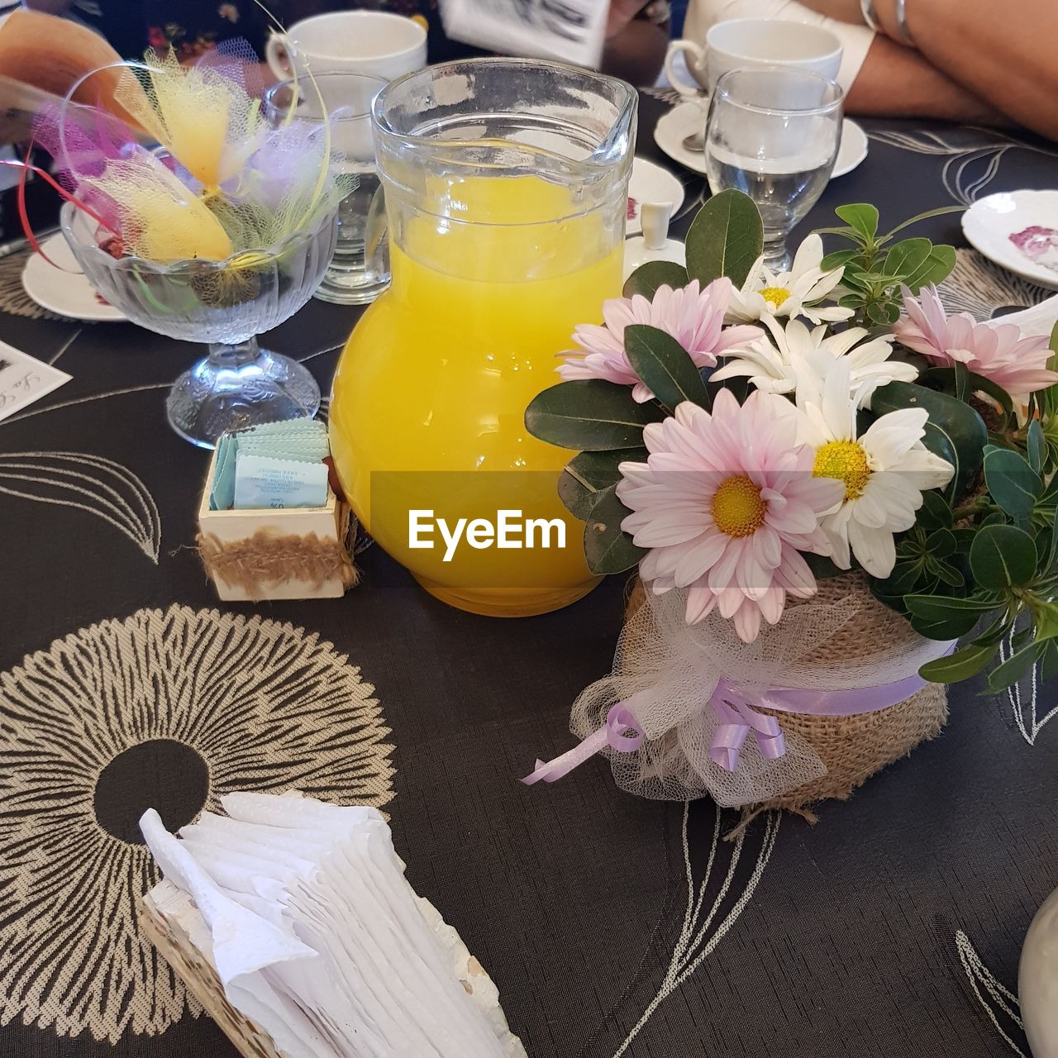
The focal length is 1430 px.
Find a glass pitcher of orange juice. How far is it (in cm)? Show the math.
Position in the image: (483, 321)
Edges: (449, 601), (517, 59)
Apparent span = √((517 - 449)² + (601 - 59)²) = 546 px
True span ≈ 21.4 cm
Depth = focal length · true span / apparent span = 1430 · 21.4 / 546 = 56.0 cm
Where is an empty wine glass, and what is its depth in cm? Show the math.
Position in the image: (351, 159)
Edges: (324, 74), (366, 302)
Apparent span = √((366 - 324)² + (302 - 74)²) = 232 px
True span ≈ 12.5 cm
Depth = focal length · true span / apparent span = 1430 · 12.5 / 232 = 77.0 cm
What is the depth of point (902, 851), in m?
0.541
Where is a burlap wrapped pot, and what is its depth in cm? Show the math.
Position in the image: (862, 729)
Edges: (846, 574), (850, 796)
Apparent span = √((850 - 846)² + (796 - 574)²) = 222 px
True span ≈ 8.3 cm
Depth = focal length · true span / apparent span = 1430 · 8.3 / 222 = 53.5 cm
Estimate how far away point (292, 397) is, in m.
0.719
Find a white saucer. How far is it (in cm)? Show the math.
Position in the image: (696, 121)
Edges: (654, 132), (865, 150)
Apparent span = √((865 - 654)² + (150 - 132)²) = 212 px
True span ≈ 13.4 cm
Depth = focal length · true span / apparent span = 1430 · 13.4 / 212 = 90.4 cm
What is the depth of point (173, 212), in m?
0.630
